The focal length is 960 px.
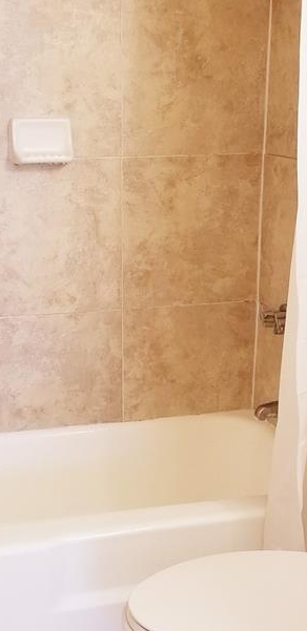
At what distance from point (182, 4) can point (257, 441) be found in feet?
4.16

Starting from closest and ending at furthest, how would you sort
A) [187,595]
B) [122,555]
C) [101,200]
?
[187,595] → [122,555] → [101,200]

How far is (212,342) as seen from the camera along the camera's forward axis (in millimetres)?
2939

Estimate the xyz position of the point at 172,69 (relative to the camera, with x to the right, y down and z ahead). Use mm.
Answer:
(53, -685, 2700)

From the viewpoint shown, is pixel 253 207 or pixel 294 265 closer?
pixel 294 265

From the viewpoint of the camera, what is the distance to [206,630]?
1.72 m

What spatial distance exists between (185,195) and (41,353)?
621 mm

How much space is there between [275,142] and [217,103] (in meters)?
0.20

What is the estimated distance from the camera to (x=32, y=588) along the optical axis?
2.21 metres

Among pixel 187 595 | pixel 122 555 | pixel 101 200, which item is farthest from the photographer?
pixel 101 200

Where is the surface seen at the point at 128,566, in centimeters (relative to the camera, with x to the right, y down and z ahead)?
(-6, 61, 229)

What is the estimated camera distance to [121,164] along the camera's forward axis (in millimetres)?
2714

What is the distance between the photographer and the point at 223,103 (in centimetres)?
277

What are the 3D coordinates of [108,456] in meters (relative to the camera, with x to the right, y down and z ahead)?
(-0.14, 0.43, 2.88)

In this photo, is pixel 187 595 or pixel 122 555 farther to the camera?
pixel 122 555

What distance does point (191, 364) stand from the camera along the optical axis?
2.93 m

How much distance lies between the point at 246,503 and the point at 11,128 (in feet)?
3.85

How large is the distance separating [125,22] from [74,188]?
0.47 meters

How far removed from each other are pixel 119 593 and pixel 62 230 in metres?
1.02

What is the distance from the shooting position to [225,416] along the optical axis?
116 inches

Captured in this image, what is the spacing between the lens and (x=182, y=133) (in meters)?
2.75

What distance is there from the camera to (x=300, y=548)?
7.50 feet

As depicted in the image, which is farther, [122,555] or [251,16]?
[251,16]
